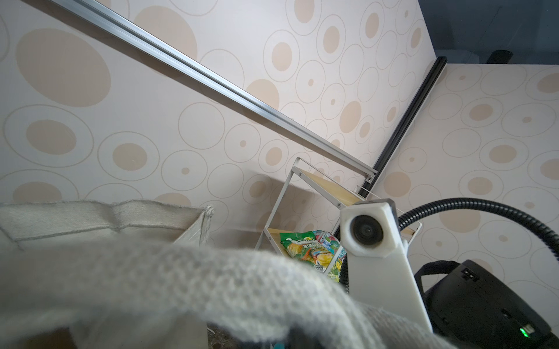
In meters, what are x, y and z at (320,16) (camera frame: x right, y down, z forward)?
(0.109, -0.368, 0.483)

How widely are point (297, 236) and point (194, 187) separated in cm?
29.7

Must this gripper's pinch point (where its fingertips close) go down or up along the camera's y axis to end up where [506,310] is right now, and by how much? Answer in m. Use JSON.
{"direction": "down", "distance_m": 0.042}

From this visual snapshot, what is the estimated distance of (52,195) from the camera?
0.367 metres

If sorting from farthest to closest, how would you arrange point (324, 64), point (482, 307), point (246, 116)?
point (324, 64) → point (246, 116) → point (482, 307)

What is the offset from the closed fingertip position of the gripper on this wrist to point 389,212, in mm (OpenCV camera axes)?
(69, -29, 25)

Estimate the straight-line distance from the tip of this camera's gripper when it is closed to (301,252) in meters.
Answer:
0.367

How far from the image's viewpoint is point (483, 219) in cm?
62.9

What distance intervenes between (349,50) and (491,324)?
24.17 inches

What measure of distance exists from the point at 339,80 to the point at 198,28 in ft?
1.325

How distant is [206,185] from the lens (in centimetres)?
52.6

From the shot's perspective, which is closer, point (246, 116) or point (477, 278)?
point (477, 278)

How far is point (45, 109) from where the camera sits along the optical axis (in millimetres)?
319

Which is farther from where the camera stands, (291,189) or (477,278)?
(291,189)

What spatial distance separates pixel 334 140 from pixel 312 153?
0.092 meters

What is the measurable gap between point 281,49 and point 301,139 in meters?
0.244

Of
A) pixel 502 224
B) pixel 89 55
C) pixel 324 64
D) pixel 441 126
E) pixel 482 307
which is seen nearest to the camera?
pixel 482 307

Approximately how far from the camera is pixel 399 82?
74.3cm

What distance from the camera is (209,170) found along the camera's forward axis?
0.513 m

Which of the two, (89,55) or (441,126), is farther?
(441,126)

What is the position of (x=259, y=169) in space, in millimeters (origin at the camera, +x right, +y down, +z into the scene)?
(-54, -17, 593)

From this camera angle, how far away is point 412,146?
0.827 metres

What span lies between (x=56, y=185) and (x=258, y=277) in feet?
1.667

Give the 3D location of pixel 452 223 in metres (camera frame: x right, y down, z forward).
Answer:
(0.617, 0.158, 0.685)

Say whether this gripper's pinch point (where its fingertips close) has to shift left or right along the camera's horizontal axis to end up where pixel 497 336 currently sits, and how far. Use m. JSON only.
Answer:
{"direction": "right", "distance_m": 0.163}

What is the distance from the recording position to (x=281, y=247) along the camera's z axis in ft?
1.532

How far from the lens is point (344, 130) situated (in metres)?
0.702
